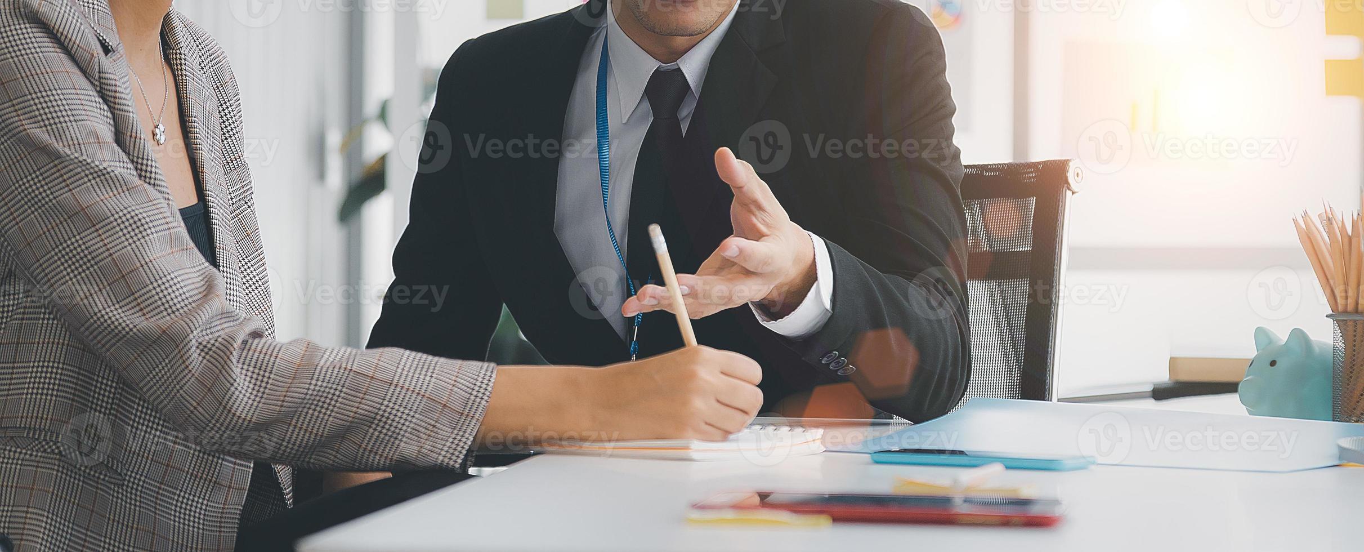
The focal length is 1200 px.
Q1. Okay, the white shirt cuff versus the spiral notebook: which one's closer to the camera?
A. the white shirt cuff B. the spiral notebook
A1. B.

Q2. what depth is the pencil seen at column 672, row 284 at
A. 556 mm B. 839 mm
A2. B.

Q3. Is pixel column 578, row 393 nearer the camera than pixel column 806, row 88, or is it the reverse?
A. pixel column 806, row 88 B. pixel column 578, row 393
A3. B.

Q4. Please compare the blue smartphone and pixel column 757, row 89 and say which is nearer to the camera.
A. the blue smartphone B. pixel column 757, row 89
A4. A.

